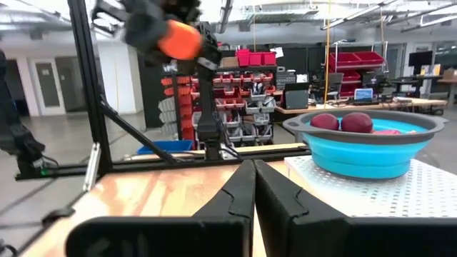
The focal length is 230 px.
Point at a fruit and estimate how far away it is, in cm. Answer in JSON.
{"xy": [324, 121], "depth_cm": 39.3}
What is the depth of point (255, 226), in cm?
46.9
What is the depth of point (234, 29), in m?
4.949
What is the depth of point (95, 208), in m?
0.566
